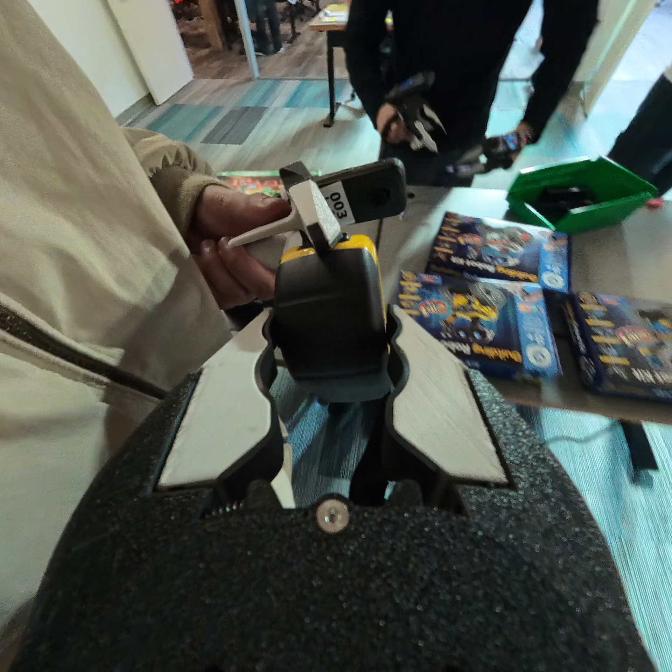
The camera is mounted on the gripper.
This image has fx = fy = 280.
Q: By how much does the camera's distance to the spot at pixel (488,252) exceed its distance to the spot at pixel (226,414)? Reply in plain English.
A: The spot at pixel (488,252) is farther by 0.643 m.
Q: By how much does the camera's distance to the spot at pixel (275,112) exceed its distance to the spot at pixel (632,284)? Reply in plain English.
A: The spot at pixel (275,112) is farther by 2.442 m.
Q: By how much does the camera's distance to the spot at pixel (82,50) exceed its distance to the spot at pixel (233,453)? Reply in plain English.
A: The spot at pixel (82,50) is farther by 2.568 m.
